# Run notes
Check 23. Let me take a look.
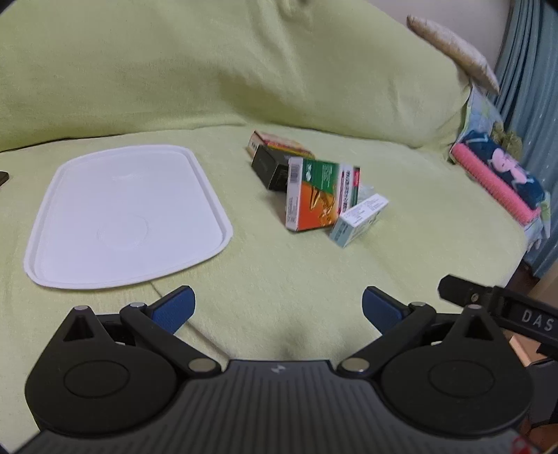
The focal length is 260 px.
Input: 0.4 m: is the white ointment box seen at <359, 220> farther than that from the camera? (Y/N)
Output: N
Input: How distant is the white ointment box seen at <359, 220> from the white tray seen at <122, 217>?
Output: 0.262 m
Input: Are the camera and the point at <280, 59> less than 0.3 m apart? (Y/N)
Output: N
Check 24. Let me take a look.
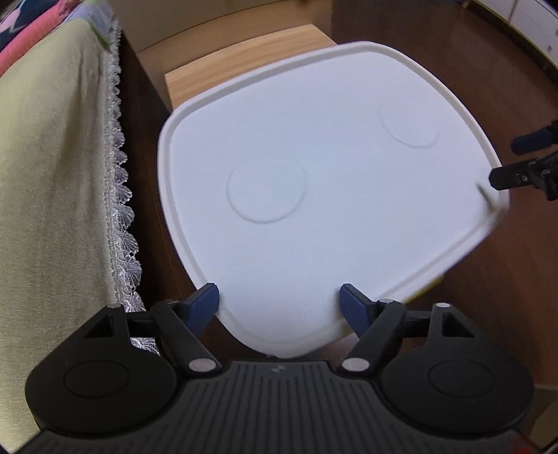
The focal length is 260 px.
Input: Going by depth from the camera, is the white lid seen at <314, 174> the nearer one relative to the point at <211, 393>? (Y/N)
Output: N
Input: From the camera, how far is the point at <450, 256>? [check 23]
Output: 0.330 m
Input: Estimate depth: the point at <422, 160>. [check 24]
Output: 0.183 m
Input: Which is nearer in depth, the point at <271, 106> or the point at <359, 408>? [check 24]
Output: the point at <359, 408>
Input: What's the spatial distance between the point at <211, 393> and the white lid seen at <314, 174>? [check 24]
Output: 0.160 m
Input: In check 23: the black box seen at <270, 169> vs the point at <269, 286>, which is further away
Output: the black box seen at <270, 169>
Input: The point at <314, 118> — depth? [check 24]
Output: 0.200 m
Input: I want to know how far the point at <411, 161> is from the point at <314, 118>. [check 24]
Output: 0.086 m
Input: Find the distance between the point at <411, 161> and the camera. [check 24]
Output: 0.183 m
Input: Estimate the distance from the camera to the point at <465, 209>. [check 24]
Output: 0.170 m
